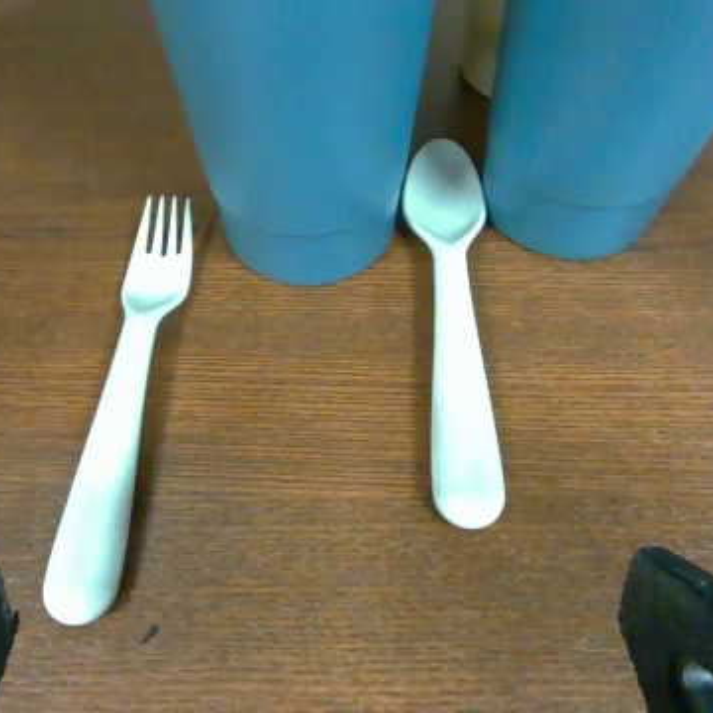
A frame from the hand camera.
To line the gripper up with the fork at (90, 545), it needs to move 2.7 in to the left.
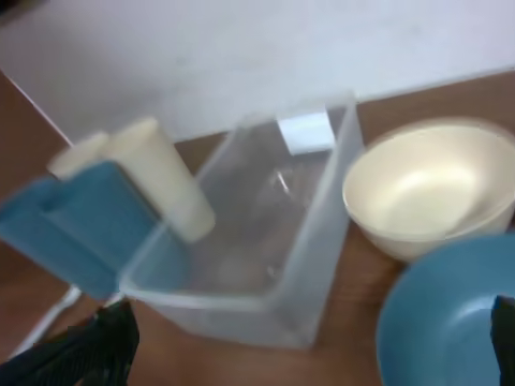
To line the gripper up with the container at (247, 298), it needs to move 1.9 in to the left.
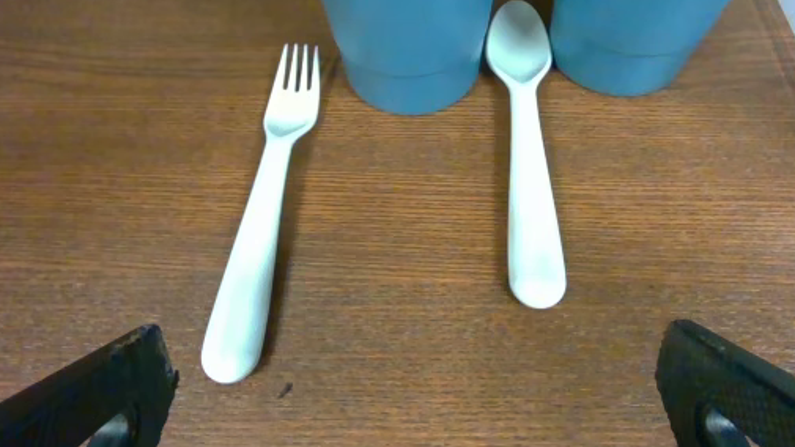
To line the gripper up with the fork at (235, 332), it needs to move 2.7 in to the left.
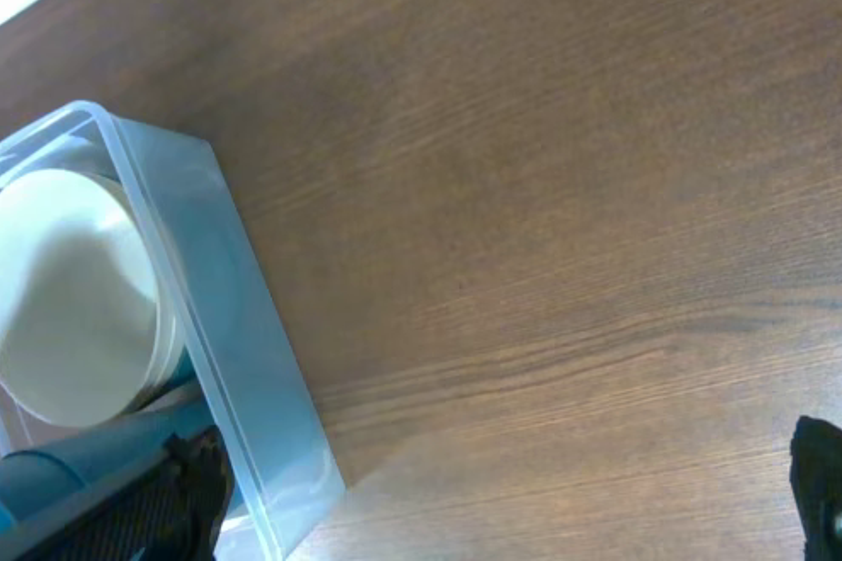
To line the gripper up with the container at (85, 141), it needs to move 10.3 in to the left.
